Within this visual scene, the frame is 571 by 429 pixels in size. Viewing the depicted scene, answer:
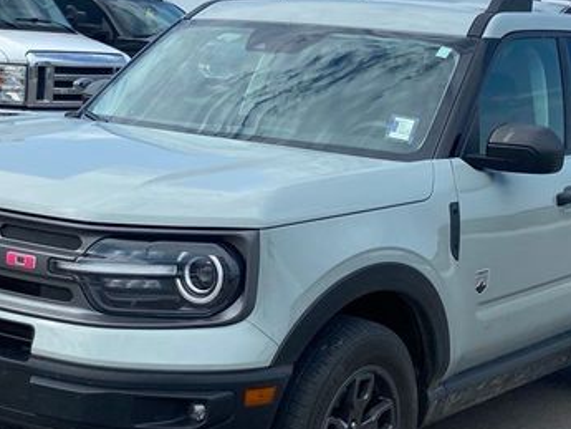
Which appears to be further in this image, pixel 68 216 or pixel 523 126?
pixel 523 126

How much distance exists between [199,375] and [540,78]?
8.13 feet

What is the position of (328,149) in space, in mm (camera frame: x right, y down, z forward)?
(157, -235, 4867)

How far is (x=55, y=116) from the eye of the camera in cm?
555

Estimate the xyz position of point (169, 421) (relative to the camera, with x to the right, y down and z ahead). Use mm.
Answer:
(-334, 597, 3789)

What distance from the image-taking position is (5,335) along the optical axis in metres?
3.92

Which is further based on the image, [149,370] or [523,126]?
[523,126]

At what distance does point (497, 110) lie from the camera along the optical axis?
5.23 meters

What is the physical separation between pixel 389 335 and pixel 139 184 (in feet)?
3.39

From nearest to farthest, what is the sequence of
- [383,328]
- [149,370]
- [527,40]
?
[149,370], [383,328], [527,40]

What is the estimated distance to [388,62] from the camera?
5215 mm

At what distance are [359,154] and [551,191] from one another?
97cm

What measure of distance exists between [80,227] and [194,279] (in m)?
0.36

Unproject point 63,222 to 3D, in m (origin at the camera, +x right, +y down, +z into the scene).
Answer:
(-0.65, 0.02, 3.84)

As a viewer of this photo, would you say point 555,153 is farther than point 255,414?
Yes

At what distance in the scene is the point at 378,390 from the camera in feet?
14.8

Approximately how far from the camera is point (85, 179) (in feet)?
13.2

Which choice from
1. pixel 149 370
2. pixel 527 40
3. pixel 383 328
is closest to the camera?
pixel 149 370

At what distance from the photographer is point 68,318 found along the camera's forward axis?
3819 mm

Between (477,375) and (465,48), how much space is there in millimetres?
1257

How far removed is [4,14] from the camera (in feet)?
42.4

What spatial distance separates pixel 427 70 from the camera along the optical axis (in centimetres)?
514

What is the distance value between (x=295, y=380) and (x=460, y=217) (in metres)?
1.04
